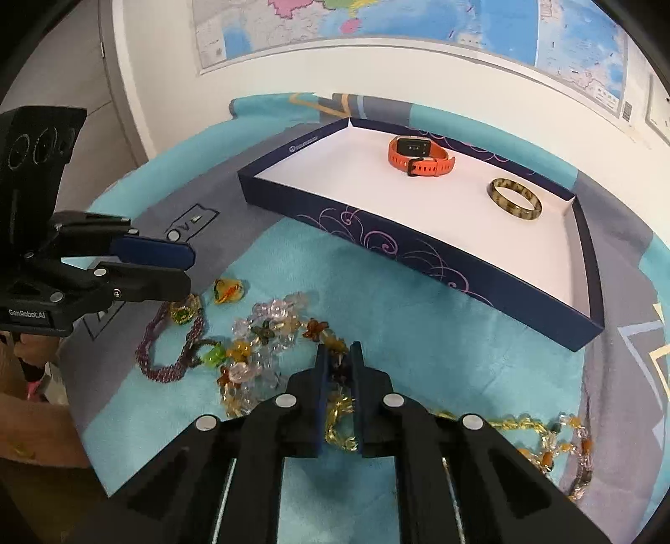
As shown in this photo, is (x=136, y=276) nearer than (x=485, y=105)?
Yes

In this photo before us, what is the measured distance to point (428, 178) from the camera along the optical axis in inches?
8.90

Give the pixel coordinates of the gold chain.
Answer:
[332, 424]

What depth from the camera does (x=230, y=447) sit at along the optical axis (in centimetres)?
6.3

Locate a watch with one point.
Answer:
[418, 155]

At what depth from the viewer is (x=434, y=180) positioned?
224mm

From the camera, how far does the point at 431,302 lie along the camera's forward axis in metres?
0.144

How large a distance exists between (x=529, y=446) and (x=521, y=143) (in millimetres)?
344

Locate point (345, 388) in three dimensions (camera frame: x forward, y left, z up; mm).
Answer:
(114, -4, -46)

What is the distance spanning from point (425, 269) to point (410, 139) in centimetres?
18.0

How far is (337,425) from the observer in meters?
0.106

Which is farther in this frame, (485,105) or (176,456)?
(485,105)

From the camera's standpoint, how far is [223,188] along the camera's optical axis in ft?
0.779

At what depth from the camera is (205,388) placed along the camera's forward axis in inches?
4.63

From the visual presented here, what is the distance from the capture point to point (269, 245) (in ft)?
0.593

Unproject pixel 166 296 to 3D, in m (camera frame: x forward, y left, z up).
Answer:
(0.111, 0.087, -0.004)

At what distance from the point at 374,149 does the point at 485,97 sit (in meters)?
0.186

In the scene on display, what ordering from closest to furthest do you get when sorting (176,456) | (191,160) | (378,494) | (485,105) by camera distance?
(176,456), (378,494), (485,105), (191,160)

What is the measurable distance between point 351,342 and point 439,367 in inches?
1.88

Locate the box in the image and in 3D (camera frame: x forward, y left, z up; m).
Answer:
(418, 251), at (0.145, -0.048, 0.022)
